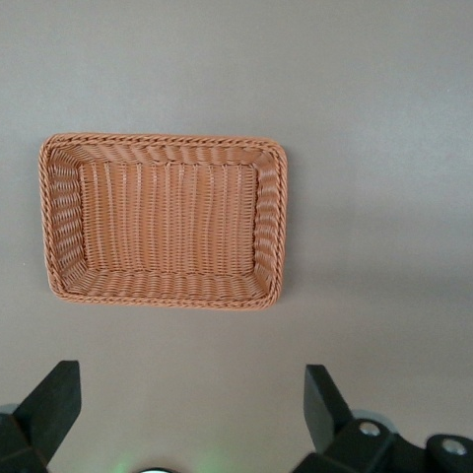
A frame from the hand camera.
Q1. If you want to line up with the basket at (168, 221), is it a left or a right move?
(1) right
(2) left
A1. (2) left

Q2. How far is the basket in front of your fingers, counting only the direction they point?
(1) 220 mm
(2) 442 mm
(3) 55 mm
(4) 110 mm
A2. (2) 442 mm

